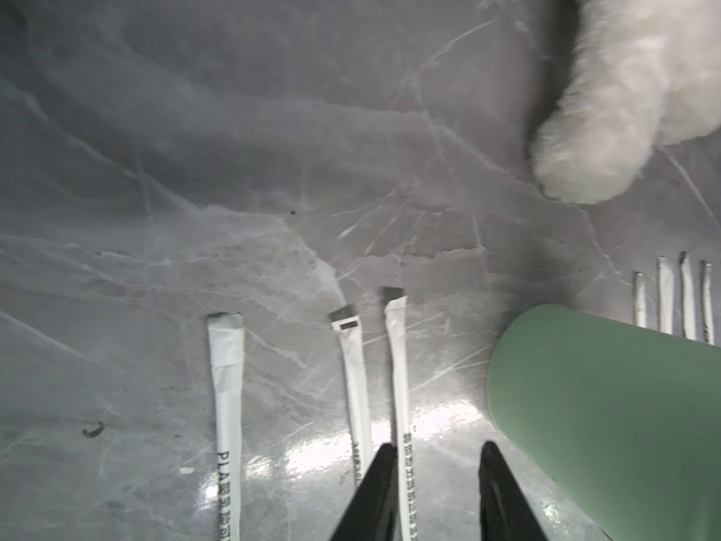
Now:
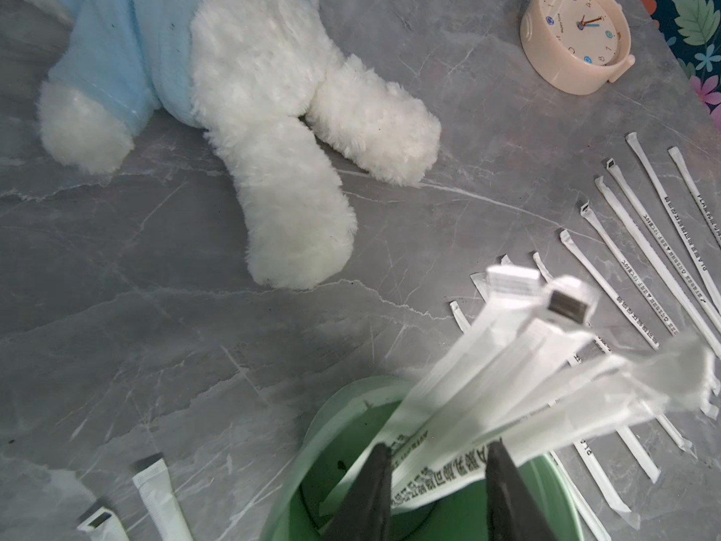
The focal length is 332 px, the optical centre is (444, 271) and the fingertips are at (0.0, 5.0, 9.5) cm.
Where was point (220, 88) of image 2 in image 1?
out of view
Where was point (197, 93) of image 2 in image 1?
out of view
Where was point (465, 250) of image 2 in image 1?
[665, 231]
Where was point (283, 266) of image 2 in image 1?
[569, 171]
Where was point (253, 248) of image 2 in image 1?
[556, 137]
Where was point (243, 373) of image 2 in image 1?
[480, 250]
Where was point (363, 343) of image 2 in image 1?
[568, 274]
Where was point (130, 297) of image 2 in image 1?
[419, 120]
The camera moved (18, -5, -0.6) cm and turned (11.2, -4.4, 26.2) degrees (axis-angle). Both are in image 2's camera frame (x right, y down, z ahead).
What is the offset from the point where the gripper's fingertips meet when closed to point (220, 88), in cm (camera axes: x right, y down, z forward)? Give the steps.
In image 1: out of view, so can't triangulate
Depth by eye: about 18.4 cm
Right of the camera: about -12.3 cm
Down from the camera: about -9.5 cm
Offset = (right, down, depth) - fingertips = (-12.3, -9.5, 18.4) - (0.0, 5.0, 9.5) = (-12.3, -14.5, 8.9) cm
Between the fingers? no
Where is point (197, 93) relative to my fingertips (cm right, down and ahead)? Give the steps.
In image 1: out of view, so can't triangulate
Depth by eye: about 18.6 cm
Right of the camera: about -13.8 cm
Down from the camera: about -9.4 cm
Offset = (right, down, depth) - fingertips = (-13.8, -9.4, 18.6) - (0.0, 5.0, 9.5) = (-13.8, -14.4, 9.1) cm
Between the fingers? no
